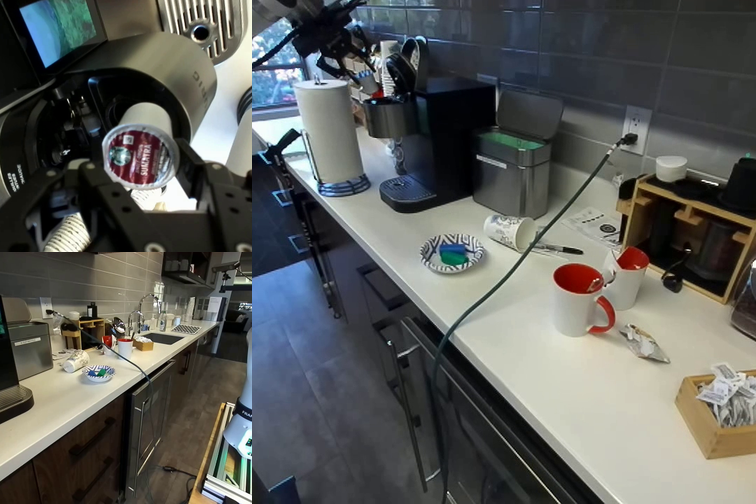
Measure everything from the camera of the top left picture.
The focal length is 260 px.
What's the distance between the dark pod holder located at column 110, row 109 and the spot at pixel column 241, row 116 in inches? Roughly is fine. Digits only.
Answer:
13
Tell me how far into the scene the spot at pixel column 241, row 116 sits, measured from the camera. Answer in inches. Roughly is fine. Digits only.
Answer:
20
checking depth order, the dark pod holder located at column 110, row 109 or the spot at pixel column 129, row 201 nearer the camera?
Answer:
spot at pixel column 129, row 201
How much extra depth does the spot at pixel column 234, row 19 have over the spot at pixel column 74, row 42 in inches? Roughly is fine. Digits only.
Answer:
5
What's the as-the-crow-flies distance from the spot at pixel column 222, row 83 to the spot at pixel column 248, row 12 in inches? Roughly is fine. Digits only.
Answer:
5
What is the depth value of the spot at pixel column 184, row 170 in inches? Roughly is fine. Digits only.
Answer:
6
